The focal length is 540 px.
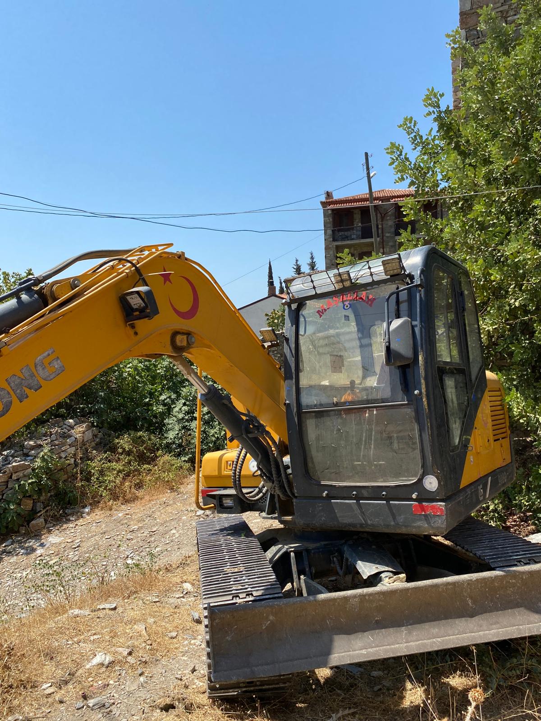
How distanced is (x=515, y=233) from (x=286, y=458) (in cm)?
470

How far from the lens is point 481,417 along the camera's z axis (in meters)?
4.11

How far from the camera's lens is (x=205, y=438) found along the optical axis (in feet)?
38.5

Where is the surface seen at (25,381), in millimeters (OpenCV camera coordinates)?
(-1126, 94, 2486)

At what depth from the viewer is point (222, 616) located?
2959mm

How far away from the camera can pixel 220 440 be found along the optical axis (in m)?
11.9

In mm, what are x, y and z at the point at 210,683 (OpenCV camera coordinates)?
(-344, 1859, 3107)

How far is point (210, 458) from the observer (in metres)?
4.89

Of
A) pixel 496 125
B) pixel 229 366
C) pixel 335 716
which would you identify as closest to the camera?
pixel 335 716

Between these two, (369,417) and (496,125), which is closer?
(369,417)

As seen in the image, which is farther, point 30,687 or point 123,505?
point 123,505

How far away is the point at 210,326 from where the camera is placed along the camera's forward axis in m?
3.64

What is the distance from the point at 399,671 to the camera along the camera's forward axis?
369 centimetres

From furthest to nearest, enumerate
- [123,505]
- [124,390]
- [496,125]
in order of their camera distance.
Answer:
[124,390] > [123,505] > [496,125]

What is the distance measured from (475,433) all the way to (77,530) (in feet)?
24.7

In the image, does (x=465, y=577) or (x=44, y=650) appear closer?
(x=465, y=577)

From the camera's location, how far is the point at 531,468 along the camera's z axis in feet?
21.2

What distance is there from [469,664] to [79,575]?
522cm

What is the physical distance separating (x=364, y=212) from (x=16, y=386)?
105 feet

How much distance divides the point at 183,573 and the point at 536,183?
637 centimetres

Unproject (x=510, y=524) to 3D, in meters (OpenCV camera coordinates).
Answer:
(2.92, 2.00, 6.57)

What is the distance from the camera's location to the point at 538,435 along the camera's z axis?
20.3 ft

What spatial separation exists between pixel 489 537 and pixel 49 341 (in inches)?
132
